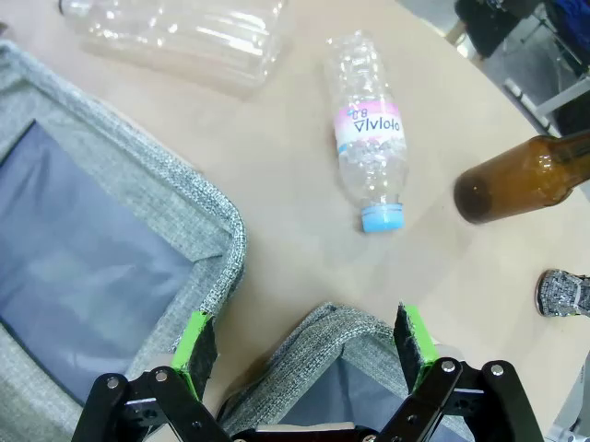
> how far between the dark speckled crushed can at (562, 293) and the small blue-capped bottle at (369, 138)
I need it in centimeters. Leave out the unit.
26.2
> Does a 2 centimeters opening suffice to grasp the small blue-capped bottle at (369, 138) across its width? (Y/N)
N.
